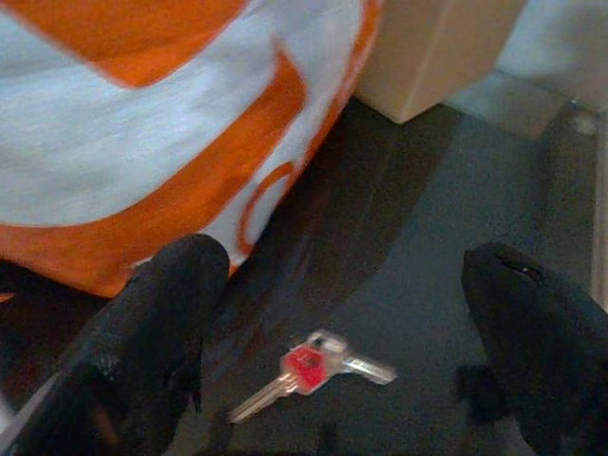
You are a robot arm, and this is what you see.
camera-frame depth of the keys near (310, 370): 0.194 m.
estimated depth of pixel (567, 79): 0.447 m.
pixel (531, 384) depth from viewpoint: 0.071 m.
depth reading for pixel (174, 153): 0.135 m.
